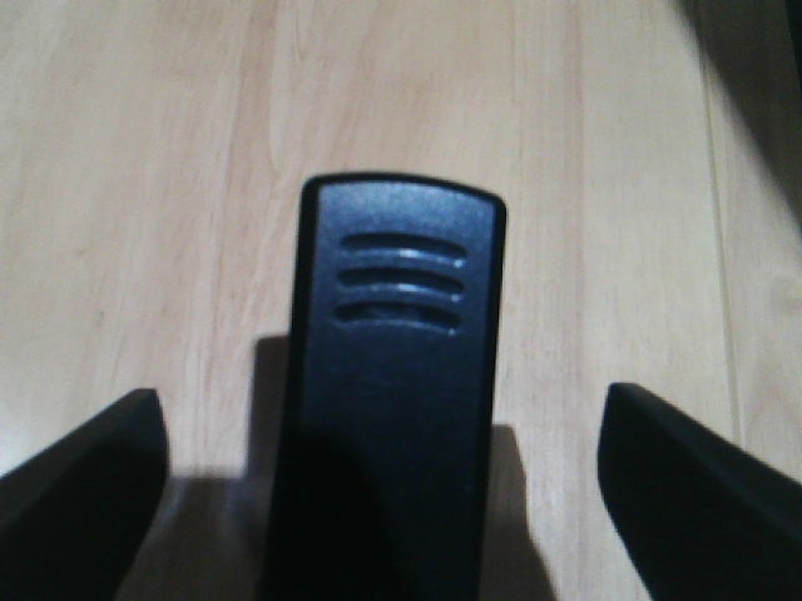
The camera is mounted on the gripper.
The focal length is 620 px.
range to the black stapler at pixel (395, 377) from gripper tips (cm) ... 4
